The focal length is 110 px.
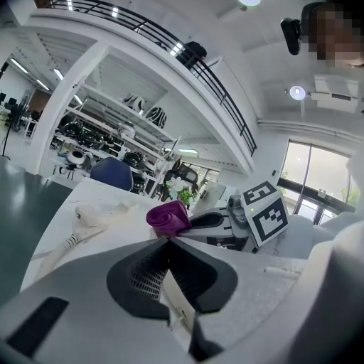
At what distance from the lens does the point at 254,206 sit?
0.467 ft

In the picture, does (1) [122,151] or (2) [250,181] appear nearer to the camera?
(2) [250,181]

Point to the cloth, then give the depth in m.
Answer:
[168, 218], 0.186 m

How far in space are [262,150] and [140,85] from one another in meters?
4.560

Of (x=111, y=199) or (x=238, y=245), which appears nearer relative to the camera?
(x=238, y=245)

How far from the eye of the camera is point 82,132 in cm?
123.2

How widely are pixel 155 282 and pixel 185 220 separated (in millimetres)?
132

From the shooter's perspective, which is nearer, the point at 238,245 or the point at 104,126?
the point at 238,245

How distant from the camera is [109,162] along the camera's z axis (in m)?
0.925

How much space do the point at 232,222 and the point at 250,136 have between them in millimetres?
4370

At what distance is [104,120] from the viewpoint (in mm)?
4835

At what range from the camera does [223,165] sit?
15.104ft

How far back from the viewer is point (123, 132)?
4.677ft

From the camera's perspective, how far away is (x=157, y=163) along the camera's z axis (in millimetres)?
2138

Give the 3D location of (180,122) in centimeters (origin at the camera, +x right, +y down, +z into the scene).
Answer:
(-2.4, -190.2, 318.9)

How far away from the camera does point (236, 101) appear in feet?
9.059

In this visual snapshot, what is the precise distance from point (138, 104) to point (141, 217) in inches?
76.26

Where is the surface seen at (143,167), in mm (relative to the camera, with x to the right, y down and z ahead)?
(-716, -275, 1895)
